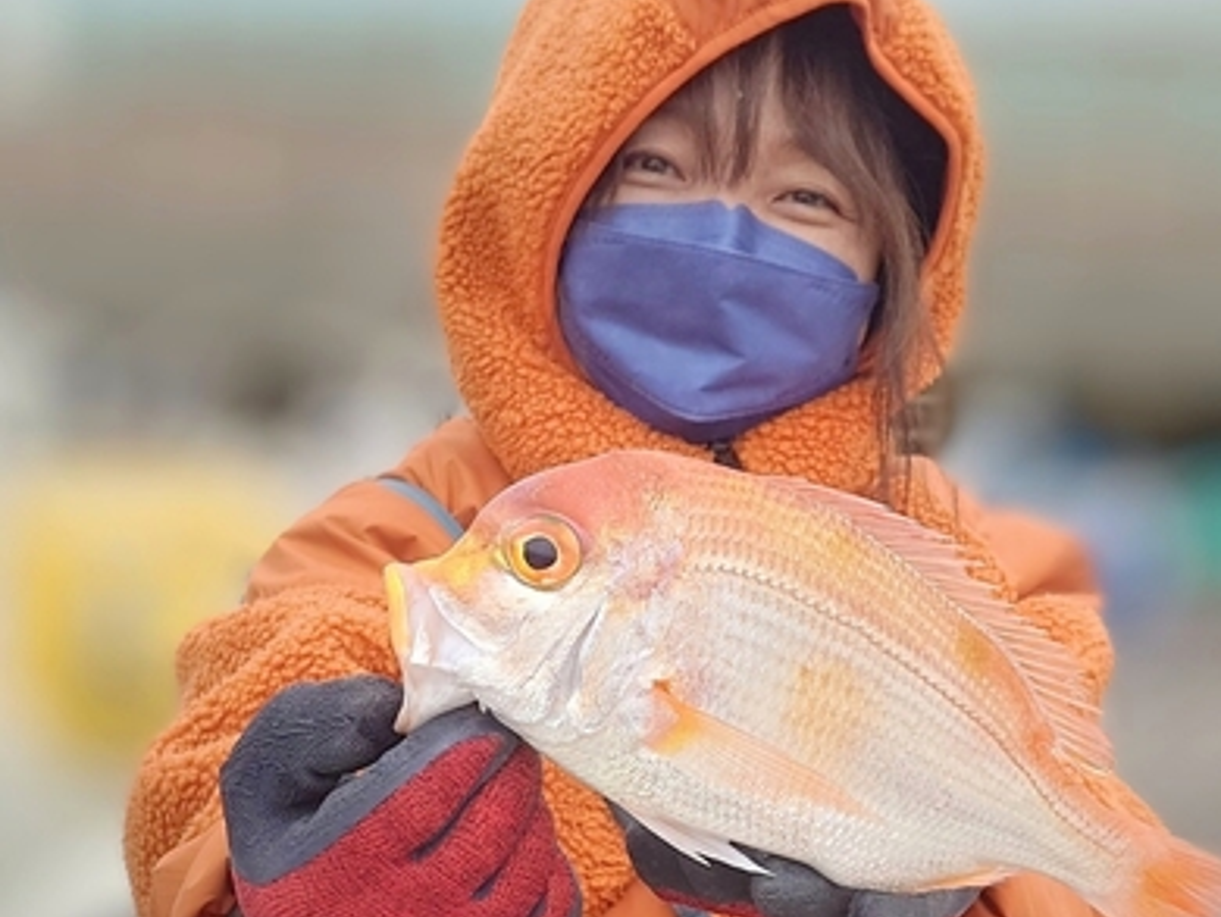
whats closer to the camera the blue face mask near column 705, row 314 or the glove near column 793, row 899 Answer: the glove
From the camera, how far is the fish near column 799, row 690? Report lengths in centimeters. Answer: 74.5 centimeters
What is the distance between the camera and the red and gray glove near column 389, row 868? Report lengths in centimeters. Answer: 74.0 centimeters
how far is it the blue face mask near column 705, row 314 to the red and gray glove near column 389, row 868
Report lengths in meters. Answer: 0.283 meters
